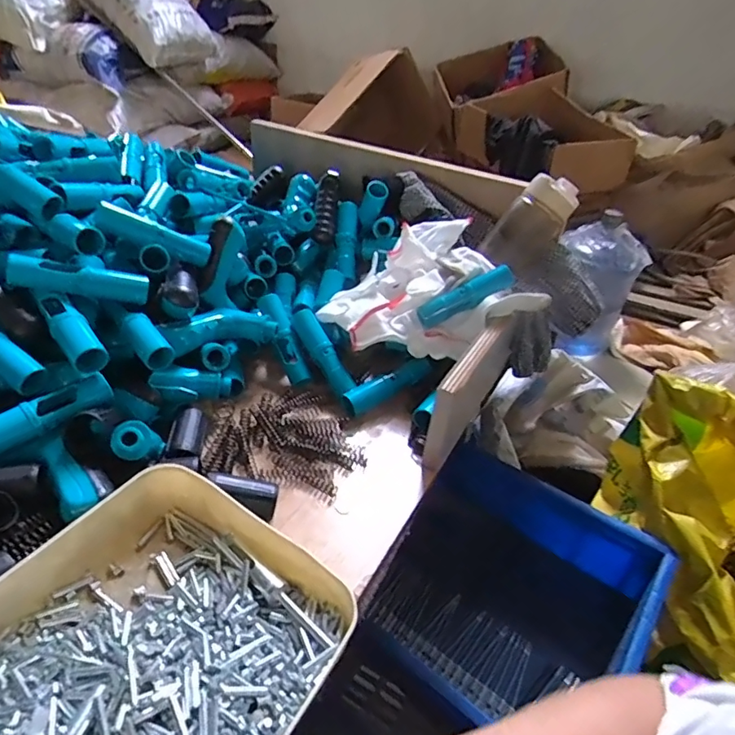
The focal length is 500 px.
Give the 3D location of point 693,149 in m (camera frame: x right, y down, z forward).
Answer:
(1.168, -0.780, 1.798)

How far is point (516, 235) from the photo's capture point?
2.276 ft

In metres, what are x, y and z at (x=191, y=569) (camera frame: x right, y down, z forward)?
(-0.143, 0.164, 0.408)

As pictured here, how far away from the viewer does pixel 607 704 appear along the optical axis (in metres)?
0.33

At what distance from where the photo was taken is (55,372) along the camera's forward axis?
1.535 feet

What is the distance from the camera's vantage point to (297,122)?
2.66 meters

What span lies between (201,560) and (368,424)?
0.24 metres

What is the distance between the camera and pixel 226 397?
1.901 feet

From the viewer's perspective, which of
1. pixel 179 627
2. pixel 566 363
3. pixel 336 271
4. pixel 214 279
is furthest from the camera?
pixel 566 363

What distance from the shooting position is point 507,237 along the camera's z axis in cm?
70.4

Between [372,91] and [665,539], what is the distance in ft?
8.02

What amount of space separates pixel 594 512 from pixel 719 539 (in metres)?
0.14

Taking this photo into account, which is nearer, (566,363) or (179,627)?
(179,627)

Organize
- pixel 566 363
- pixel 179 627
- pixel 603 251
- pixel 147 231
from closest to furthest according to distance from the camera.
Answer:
1. pixel 179 627
2. pixel 147 231
3. pixel 566 363
4. pixel 603 251

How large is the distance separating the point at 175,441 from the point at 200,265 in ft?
0.71

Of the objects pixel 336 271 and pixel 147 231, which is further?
pixel 336 271

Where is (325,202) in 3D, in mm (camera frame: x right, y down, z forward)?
(-62, -242, 737)

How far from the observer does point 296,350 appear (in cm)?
62.2

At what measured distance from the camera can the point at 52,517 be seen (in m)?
0.41

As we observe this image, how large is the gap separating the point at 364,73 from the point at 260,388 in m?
2.23

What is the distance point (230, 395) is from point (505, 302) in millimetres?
336

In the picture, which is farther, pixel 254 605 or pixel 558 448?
pixel 558 448

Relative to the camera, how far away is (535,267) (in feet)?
2.29
